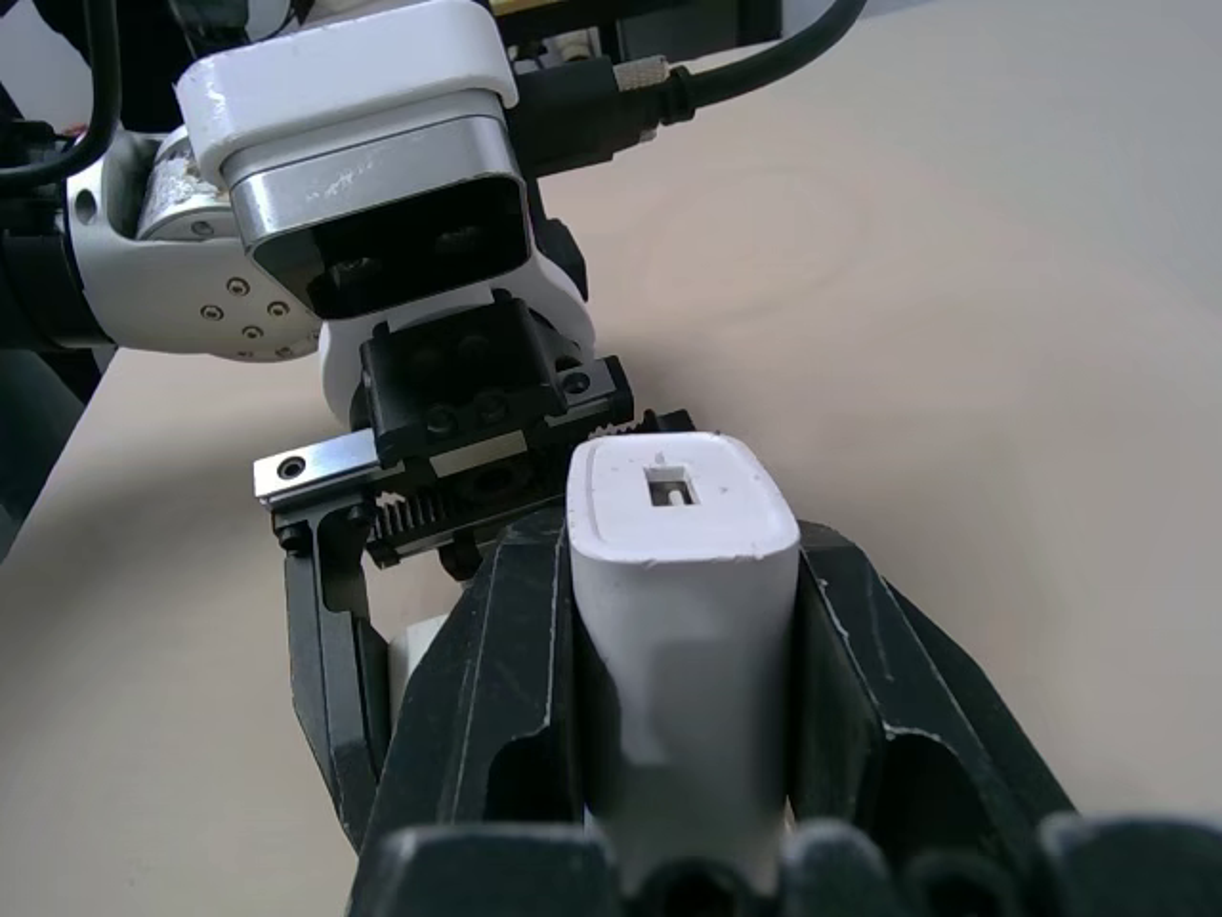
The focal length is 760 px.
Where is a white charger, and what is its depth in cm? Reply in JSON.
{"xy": [680, 524], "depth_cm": 7.2}
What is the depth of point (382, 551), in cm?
14.9
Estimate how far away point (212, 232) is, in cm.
19.6
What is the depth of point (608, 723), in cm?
7.2
